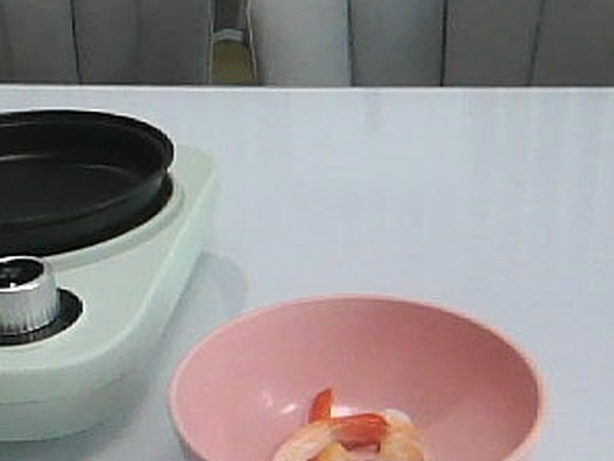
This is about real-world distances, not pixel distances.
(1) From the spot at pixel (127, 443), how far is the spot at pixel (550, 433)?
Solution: ~7.0 in
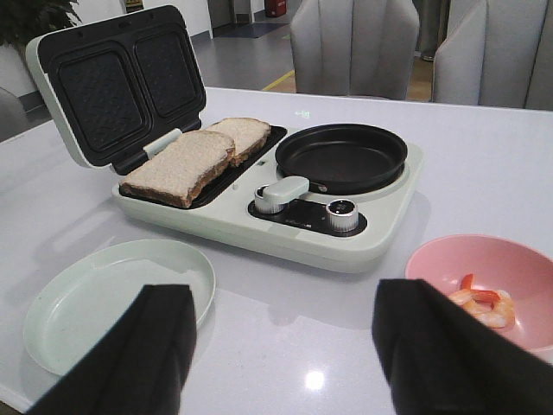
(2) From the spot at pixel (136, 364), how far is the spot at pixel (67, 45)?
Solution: ~20.3 in
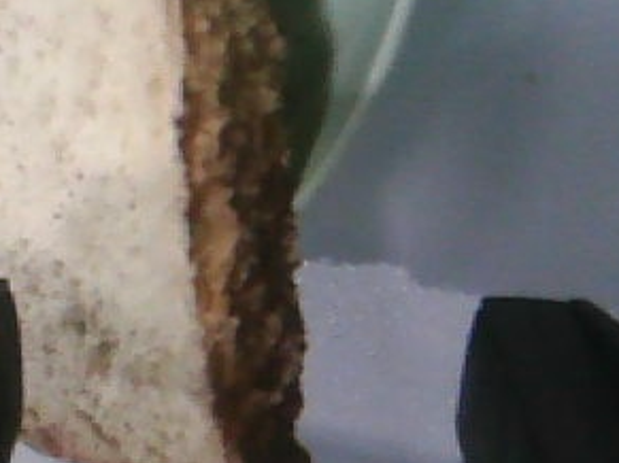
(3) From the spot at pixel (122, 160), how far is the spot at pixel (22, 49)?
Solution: ~0.8 in
